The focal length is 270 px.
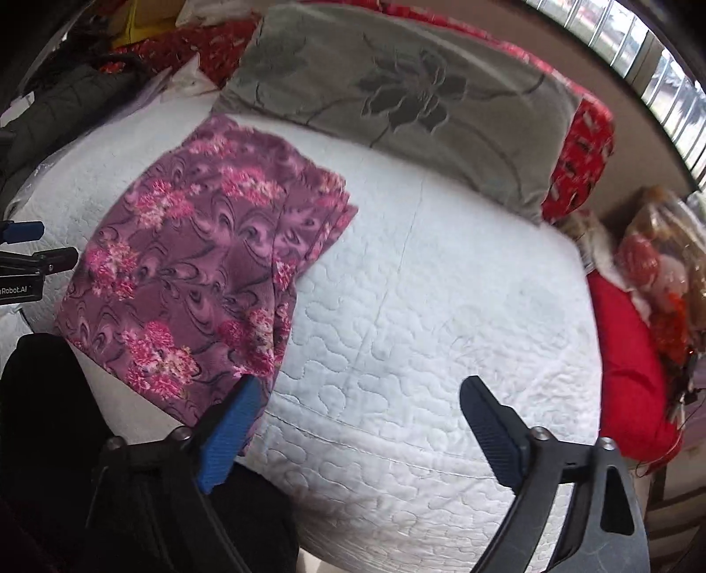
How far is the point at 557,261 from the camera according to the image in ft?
1.211

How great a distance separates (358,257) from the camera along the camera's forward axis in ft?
0.840

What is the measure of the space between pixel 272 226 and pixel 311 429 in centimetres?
16.2

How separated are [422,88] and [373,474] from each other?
1.602 ft

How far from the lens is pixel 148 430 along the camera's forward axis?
0.139m

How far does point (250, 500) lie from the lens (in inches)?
5.47

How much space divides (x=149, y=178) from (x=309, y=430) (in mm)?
278

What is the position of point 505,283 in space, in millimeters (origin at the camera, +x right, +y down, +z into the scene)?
(182, -19, 295)

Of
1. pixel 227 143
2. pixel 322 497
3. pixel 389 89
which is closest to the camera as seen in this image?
pixel 322 497

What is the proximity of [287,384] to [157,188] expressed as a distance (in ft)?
0.724

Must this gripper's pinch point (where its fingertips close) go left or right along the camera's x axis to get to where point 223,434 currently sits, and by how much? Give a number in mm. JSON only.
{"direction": "left", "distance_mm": 44}

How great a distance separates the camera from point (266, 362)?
6.64 inches

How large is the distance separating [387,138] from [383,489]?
0.444 meters

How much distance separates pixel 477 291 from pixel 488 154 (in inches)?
9.71

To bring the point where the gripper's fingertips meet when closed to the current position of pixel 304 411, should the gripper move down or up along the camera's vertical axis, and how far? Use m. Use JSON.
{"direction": "down", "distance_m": 0.046}

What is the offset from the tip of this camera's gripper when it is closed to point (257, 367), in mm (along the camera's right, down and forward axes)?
(-68, 9, 39)

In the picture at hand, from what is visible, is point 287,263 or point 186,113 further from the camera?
point 186,113

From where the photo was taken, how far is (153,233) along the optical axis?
169mm

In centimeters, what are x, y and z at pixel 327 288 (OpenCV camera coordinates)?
(-2.5, -0.9, 23.3)

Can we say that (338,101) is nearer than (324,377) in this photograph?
No

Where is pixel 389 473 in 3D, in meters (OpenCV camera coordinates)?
(0.025, 0.133, 0.173)

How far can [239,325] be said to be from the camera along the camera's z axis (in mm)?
171

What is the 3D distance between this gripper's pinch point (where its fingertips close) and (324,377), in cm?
7.8

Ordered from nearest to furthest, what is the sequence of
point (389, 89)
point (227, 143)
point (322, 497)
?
point (322, 497)
point (227, 143)
point (389, 89)

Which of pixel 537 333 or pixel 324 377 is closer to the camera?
pixel 324 377

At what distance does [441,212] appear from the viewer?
0.329 m

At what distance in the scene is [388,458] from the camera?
17.8cm
